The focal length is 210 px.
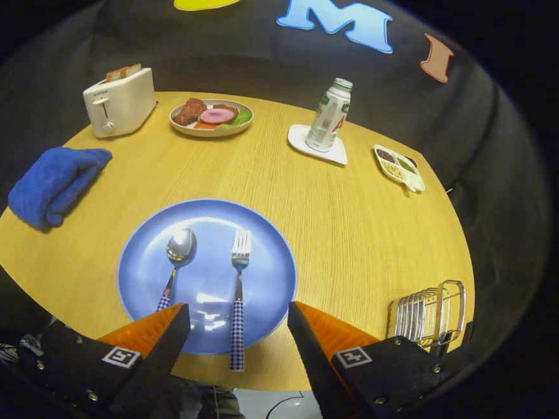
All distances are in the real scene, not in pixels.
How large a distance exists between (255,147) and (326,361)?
392 mm

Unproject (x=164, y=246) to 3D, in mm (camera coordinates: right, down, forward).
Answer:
(-133, 48, 215)

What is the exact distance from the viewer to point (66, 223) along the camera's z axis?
193 millimetres

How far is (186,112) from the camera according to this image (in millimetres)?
388

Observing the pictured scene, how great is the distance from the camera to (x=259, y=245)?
0.811 feet

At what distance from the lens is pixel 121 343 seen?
2.33 inches

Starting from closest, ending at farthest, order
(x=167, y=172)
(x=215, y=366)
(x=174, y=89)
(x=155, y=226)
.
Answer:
(x=215, y=366), (x=155, y=226), (x=167, y=172), (x=174, y=89)

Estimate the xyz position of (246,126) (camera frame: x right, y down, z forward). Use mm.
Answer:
(-62, -202, 408)

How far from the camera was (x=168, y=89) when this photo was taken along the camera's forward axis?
550 millimetres

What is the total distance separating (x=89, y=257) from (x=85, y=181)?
15.0cm

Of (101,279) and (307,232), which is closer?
(101,279)

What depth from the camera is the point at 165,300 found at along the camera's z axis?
0.166m

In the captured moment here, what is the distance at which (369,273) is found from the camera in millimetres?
271

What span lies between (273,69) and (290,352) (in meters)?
0.746

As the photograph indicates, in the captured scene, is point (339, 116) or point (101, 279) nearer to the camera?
point (101, 279)

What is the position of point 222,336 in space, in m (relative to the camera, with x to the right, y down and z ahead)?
(-0.052, 0.144, 0.166)

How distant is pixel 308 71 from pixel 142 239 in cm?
65.4

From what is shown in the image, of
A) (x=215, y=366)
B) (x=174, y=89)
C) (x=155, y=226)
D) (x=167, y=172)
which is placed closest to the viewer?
(x=215, y=366)

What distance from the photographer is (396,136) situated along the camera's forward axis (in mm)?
637

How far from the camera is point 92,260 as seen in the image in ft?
0.588

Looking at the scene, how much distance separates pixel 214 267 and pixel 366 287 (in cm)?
20.5

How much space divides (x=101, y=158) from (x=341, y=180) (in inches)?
17.43

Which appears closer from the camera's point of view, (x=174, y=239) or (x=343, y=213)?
(x=174, y=239)
